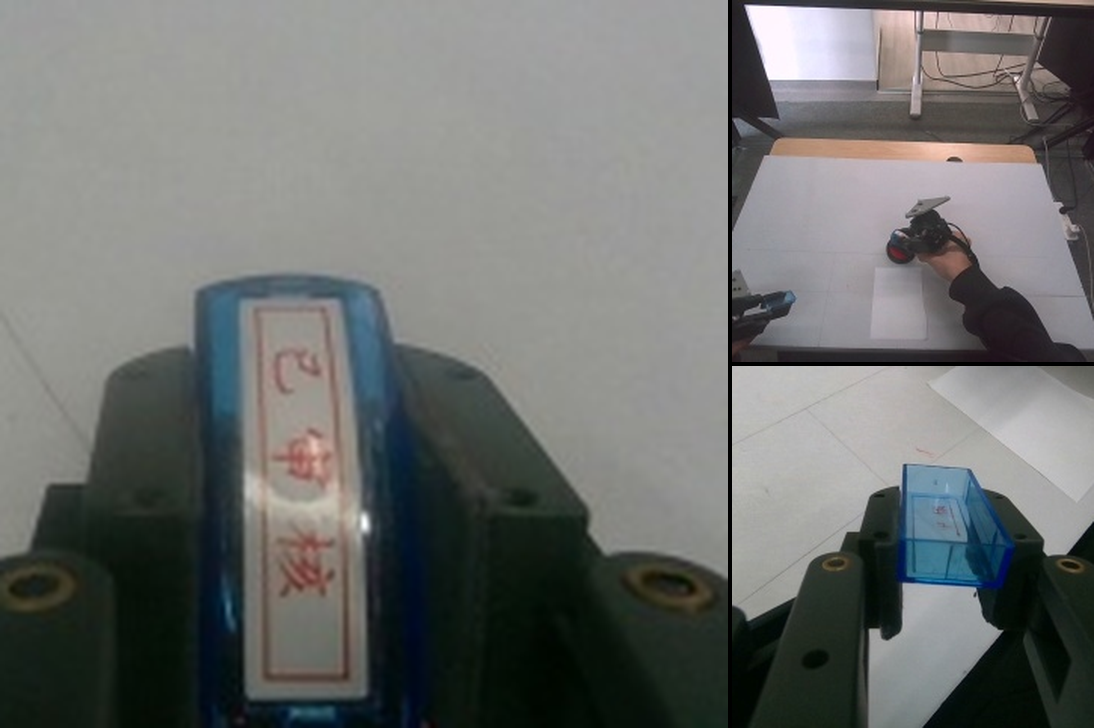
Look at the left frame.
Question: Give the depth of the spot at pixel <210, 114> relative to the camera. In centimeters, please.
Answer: 19.5 cm.

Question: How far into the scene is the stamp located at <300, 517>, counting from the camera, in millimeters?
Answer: 88 mm.

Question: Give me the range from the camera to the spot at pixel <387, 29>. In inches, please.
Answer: 8.2 in.

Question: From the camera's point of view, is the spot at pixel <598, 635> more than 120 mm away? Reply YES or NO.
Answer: NO.

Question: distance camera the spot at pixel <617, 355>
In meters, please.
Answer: 0.173 m.

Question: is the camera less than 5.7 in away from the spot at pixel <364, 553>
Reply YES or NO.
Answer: YES.

